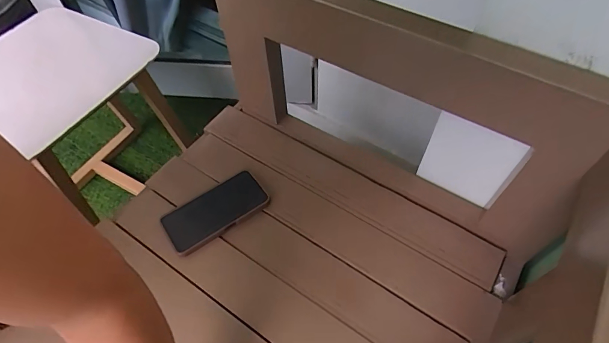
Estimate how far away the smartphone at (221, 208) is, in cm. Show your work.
Edges: (169, 240), (261, 186)
True size across the line of sight ~ 17.4 cm
Size in the image = sqrt((261 - 169)**2 + (240 - 186)**2) = 107 px
Focal length ~ 370 px
Depth = focal length * true size / size in the image = 370 * 17.4 / 107 = 60.2 cm
